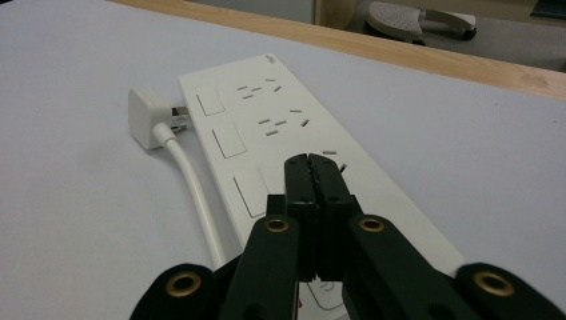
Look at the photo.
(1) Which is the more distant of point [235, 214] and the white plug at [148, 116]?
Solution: the white plug at [148, 116]
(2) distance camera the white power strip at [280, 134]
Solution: around 7.1 inches
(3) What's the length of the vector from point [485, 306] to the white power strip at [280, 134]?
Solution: around 5.6 inches
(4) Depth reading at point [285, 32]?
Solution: around 14.9 inches
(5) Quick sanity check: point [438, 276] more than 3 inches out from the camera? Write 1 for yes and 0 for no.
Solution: 0
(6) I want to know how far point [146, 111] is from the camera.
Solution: around 7.5 inches
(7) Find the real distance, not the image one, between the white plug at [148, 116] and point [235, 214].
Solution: around 3.8 inches
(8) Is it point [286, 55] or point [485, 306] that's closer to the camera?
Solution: point [485, 306]
